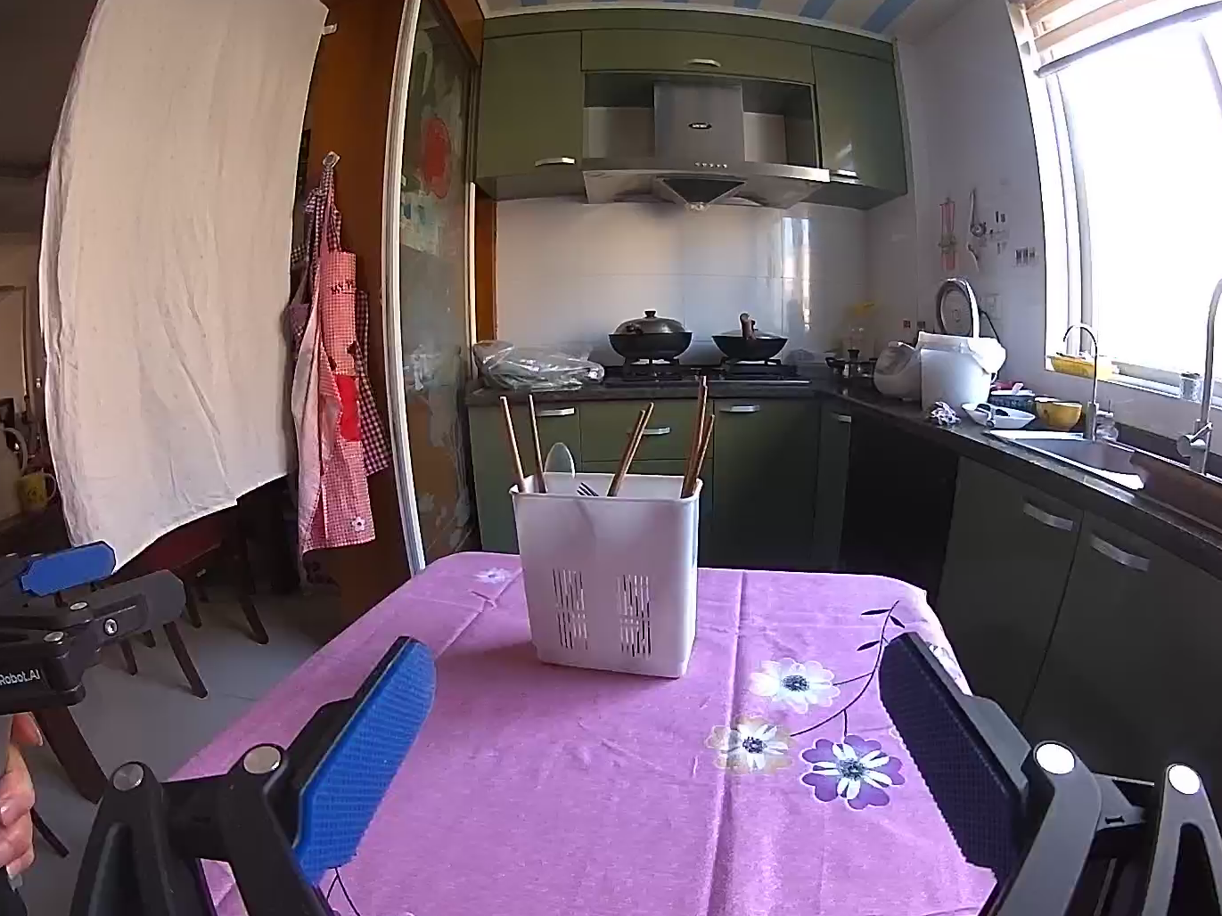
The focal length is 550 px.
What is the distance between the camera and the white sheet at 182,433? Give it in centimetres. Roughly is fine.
78 centimetres

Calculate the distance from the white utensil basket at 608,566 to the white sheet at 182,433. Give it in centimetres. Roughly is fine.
98 centimetres

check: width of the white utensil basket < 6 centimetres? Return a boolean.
false

